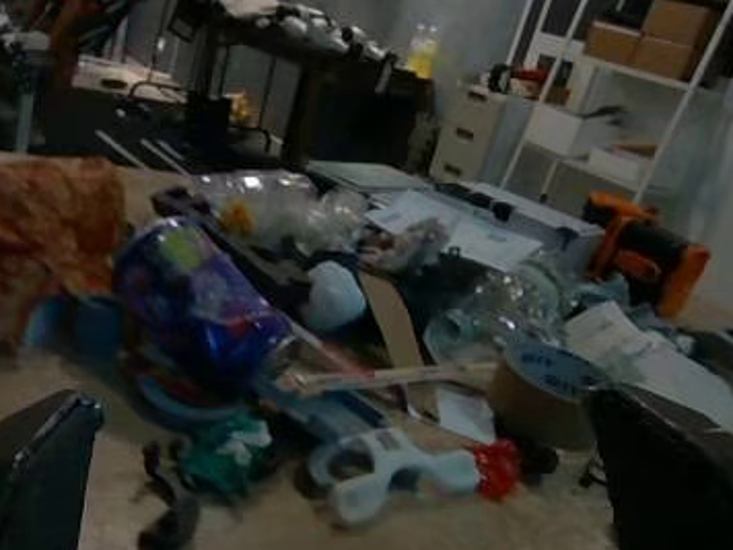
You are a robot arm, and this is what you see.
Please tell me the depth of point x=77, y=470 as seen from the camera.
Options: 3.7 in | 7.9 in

3.7 in

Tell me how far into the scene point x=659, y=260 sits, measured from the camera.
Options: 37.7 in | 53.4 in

37.7 in

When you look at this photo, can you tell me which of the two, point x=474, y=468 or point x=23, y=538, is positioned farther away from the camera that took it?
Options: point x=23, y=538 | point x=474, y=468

point x=474, y=468

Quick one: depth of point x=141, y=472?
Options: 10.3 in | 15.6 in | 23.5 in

15.6 in

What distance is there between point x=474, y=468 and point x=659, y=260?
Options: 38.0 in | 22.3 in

22.3 in

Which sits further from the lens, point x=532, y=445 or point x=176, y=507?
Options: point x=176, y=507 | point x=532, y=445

point x=532, y=445

